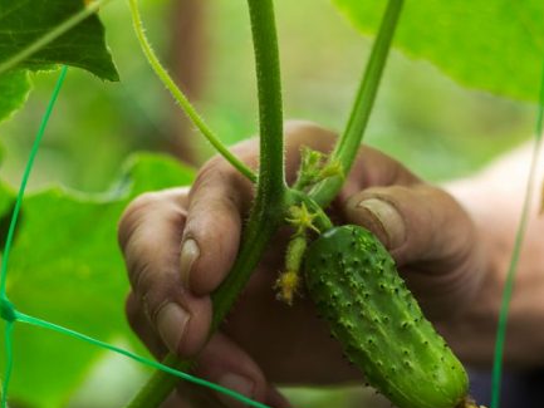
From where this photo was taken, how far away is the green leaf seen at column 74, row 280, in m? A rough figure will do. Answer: 0.88 m.
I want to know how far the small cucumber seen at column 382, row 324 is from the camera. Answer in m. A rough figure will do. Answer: 0.56 m.
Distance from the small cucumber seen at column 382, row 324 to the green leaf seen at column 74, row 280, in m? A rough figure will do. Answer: 0.35 m.
